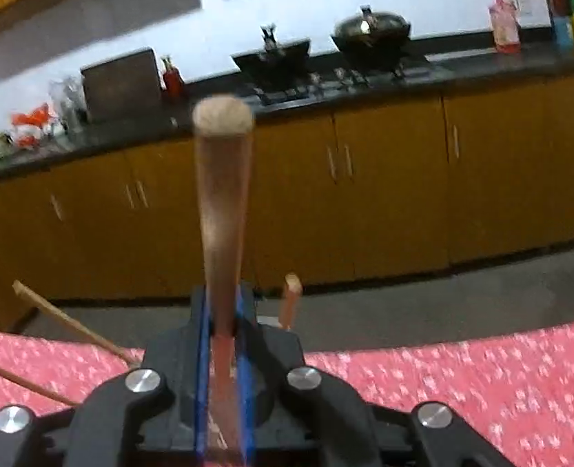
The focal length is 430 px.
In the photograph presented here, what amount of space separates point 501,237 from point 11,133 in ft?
8.332

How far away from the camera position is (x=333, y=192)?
4.763ft

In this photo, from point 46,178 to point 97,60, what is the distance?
0.716m

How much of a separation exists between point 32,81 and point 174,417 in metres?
2.428

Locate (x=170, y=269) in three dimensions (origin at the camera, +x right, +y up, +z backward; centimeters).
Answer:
(-46.7, -14.9, -166.5)

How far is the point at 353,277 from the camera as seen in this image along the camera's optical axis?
161.4 cm

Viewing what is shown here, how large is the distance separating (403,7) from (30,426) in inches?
76.34

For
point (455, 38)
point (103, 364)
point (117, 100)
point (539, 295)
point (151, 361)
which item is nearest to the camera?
point (151, 361)

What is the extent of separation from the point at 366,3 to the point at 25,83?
1.832 m

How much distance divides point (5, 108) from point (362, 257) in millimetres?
2094

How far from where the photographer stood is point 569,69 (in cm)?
117.0

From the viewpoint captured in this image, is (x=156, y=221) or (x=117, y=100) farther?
(x=117, y=100)

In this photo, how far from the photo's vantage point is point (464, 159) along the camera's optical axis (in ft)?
4.441

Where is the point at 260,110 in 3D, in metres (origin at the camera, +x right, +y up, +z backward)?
(-0.081, 0.403, -1.348)

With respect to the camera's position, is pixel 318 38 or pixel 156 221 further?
pixel 318 38

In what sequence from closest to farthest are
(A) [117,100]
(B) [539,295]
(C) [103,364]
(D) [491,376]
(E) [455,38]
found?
(D) [491,376], (C) [103,364], (B) [539,295], (E) [455,38], (A) [117,100]

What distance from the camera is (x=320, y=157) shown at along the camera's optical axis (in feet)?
4.580

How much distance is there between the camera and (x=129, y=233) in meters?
1.603

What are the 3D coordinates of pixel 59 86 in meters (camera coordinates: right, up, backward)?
(-1.117, 0.723, -1.793)

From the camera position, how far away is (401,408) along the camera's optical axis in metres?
0.405

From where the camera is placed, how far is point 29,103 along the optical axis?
6.406 feet

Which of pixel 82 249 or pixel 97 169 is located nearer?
pixel 97 169

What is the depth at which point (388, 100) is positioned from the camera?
1288 millimetres
